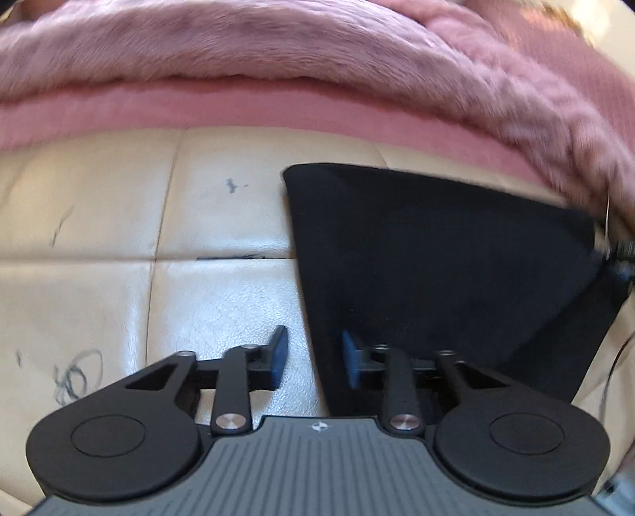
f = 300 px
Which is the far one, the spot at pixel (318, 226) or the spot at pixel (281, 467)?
the spot at pixel (318, 226)
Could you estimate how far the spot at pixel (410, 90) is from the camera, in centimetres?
about 34.0 centimeters
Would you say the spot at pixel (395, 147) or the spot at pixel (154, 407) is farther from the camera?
the spot at pixel (395, 147)
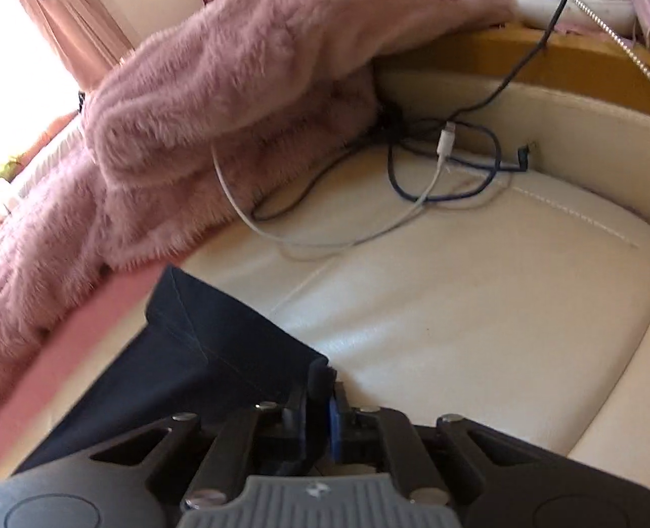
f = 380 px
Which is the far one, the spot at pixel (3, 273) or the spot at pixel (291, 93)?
the spot at pixel (3, 273)
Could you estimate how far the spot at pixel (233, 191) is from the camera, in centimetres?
about 32.2 centimeters
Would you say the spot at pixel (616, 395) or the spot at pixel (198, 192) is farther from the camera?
the spot at pixel (198, 192)
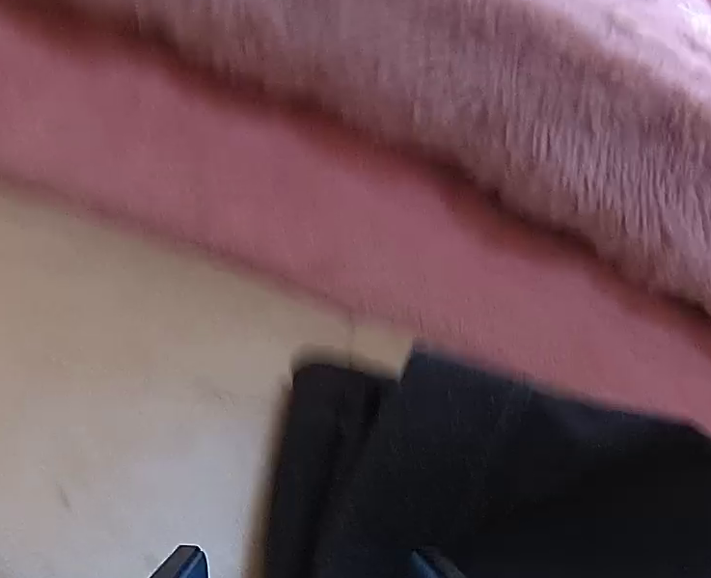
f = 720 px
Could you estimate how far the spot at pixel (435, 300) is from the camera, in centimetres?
about 31.5 centimeters
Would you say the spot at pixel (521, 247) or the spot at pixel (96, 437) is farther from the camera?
the spot at pixel (521, 247)
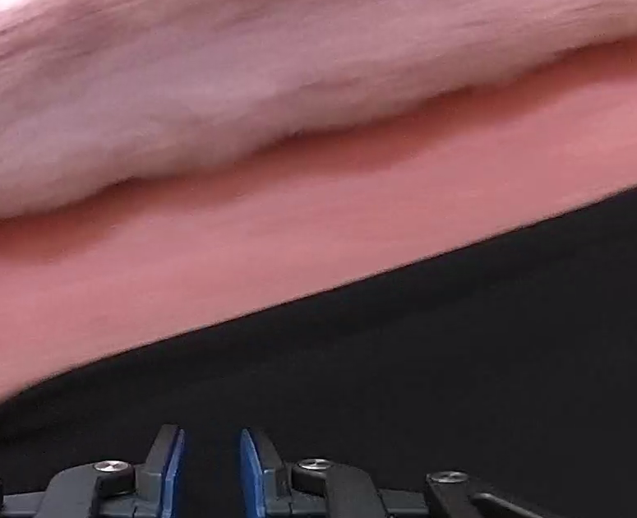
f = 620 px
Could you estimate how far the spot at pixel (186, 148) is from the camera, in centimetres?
about 28.0 centimeters
